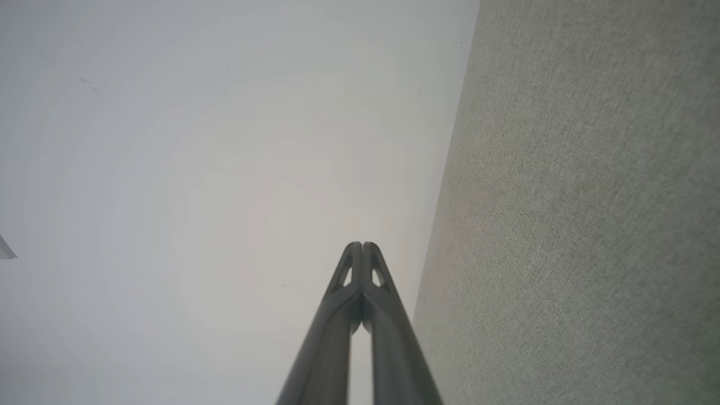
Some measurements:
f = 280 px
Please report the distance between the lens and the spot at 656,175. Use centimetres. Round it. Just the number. 11
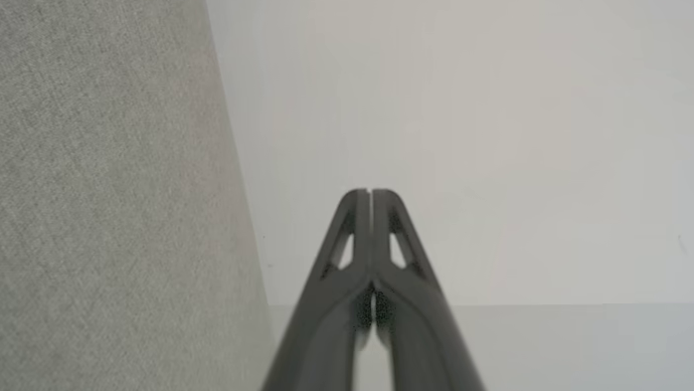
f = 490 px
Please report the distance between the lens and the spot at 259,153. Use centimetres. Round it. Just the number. 49
